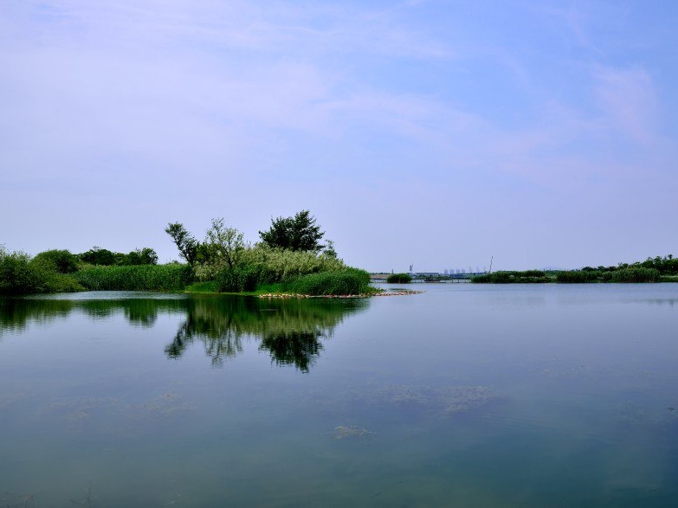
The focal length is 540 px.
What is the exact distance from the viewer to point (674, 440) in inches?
260

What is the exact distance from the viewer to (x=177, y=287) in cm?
5429

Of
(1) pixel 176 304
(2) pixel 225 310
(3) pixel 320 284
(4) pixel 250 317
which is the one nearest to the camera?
(4) pixel 250 317

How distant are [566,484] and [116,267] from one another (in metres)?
62.3

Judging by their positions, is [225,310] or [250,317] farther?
[225,310]

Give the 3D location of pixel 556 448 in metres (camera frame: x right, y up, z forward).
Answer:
(2.56, -2.30, 6.34)

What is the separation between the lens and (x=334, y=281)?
130 ft

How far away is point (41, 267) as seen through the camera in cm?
5113

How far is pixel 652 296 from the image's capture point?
123ft

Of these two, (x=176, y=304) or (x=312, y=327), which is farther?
(x=176, y=304)

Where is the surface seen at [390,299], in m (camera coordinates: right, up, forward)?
(3.52, -3.18, 37.14)

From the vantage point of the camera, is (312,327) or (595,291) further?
(595,291)

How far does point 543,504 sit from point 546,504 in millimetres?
38

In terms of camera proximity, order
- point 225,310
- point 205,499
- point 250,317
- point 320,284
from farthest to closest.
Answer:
1. point 320,284
2. point 225,310
3. point 250,317
4. point 205,499

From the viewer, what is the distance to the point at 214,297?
133 ft

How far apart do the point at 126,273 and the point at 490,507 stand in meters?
60.1

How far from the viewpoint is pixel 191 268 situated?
5388 cm

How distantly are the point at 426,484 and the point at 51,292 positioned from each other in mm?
53309

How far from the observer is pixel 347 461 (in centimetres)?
593

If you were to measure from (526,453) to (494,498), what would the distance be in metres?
1.28

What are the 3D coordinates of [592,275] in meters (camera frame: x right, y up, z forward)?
(32.91, -2.83, 69.66)

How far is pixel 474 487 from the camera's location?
5294mm

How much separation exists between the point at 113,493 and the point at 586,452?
5143 millimetres
